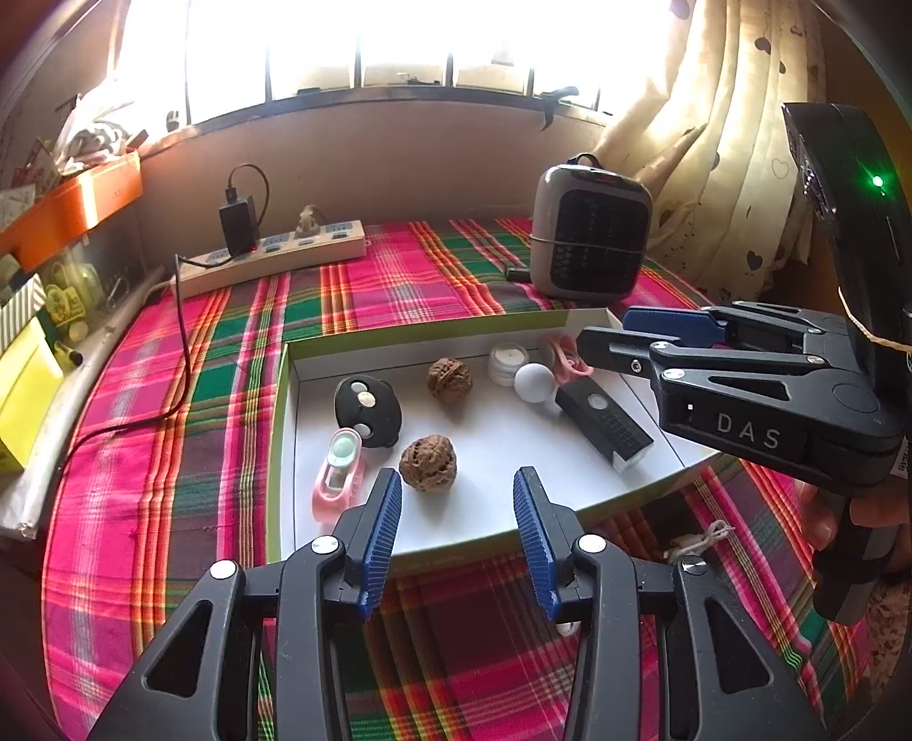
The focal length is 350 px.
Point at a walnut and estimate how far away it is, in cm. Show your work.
Position in the image: (428, 461)
Edge pixels: (399, 465), (456, 462)
Apparent span = sqrt((456 - 399)**2 + (465 - 462)**2) = 57 px
Real span ~ 2.7 cm
Distance from the camera = focal length * real span / apparent span = 350 * 2.7 / 57 = 16.6 cm
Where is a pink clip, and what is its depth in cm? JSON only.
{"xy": [337, 487], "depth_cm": 15.4}
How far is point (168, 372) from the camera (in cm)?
23.0
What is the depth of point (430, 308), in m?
0.304
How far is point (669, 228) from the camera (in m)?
0.520
